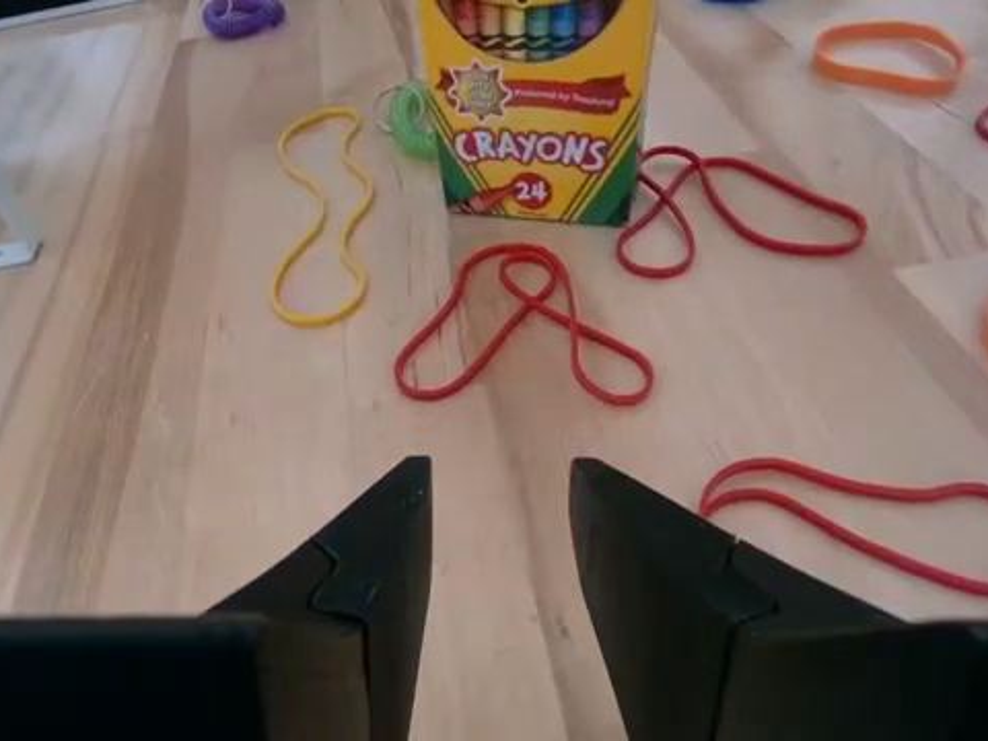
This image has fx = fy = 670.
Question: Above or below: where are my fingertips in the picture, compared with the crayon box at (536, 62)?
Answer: below

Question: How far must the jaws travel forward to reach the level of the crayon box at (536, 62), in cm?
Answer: approximately 13.6 cm

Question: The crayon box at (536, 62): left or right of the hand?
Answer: right

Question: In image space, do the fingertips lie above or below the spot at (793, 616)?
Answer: above

